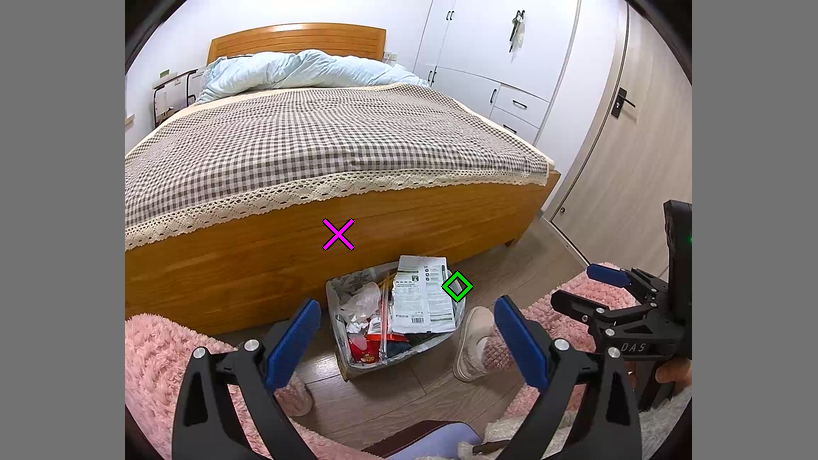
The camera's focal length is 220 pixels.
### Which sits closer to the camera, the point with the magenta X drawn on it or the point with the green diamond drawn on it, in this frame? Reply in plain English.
Looking at the point with the magenta X drawn on it and the point with the green diamond drawn on it, what sits nearer the lens is the point with the magenta X drawn on it.

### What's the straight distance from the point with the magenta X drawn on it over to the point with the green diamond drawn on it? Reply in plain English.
The vector from the point with the magenta X drawn on it to the point with the green diamond drawn on it has a length of 27.3 cm.

